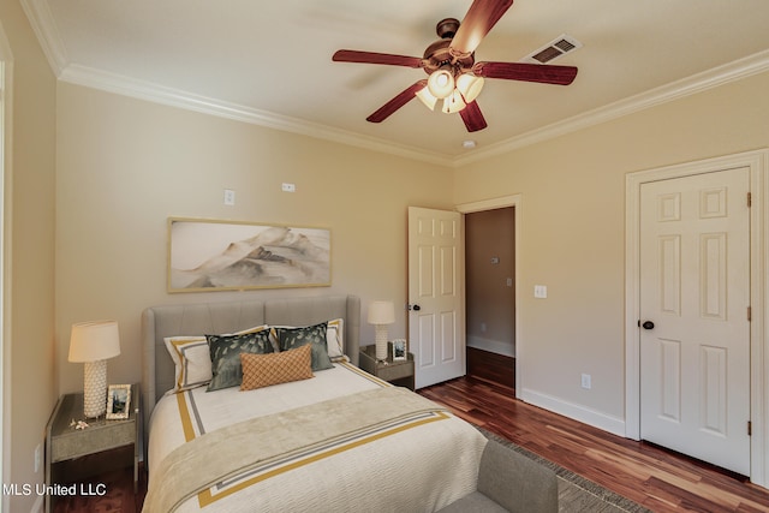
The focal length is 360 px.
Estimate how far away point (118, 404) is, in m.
2.160
